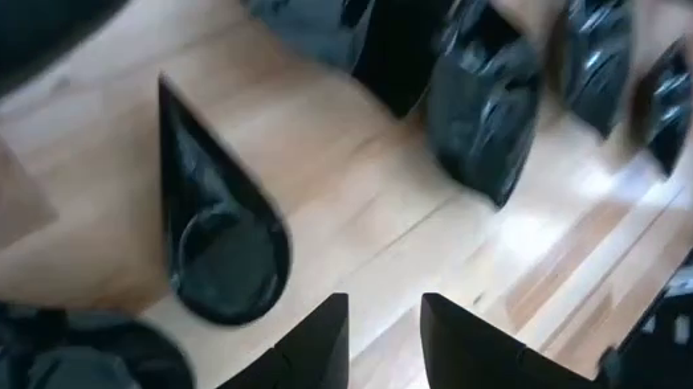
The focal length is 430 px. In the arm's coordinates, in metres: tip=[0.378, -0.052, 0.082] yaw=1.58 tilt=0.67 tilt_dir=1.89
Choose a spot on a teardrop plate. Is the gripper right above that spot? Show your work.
Teardrop plate: at (220, 209)
Where the gripper would land: (255, 265)
Error right in the image ≈ -0.014 m
Error up in the image ≈ 0.023 m
Image right, in the arm's axes = (cos(yaw), sin(yaw)) = (cos(1.58), sin(1.58)) = (-0.009, 1.000)
Image up, in the arm's axes = (-sin(yaw), cos(yaw)) = (-1.000, -0.009)
Move = error right × image right + error up × image up = -0.014 × (-0.009, 1.000) + 0.023 × (-1.000, -0.009) = (-0.023, -0.014) m
Goal = tip + move = (0.378, -0.052) + (-0.023, -0.014) = (0.355, -0.066) m
Distance to move = √((-0.023)² + (-0.014)²) = 0.027 m
Lined up (within 0.02 m)? 0.027 ≥ 0.02, so no
